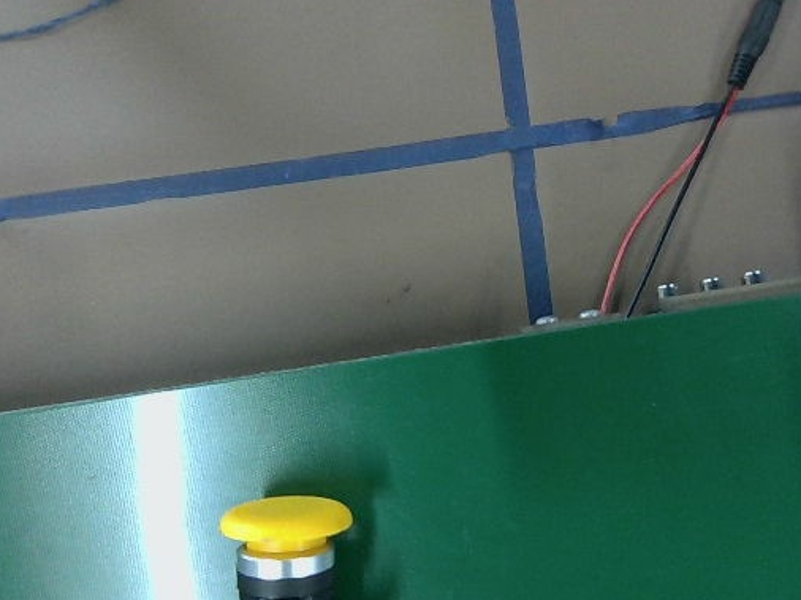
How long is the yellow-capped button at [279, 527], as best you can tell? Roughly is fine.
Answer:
About 40 mm.
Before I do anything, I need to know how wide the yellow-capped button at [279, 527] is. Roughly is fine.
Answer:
About 20 mm.
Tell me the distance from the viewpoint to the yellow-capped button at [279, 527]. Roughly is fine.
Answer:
About 229 mm.
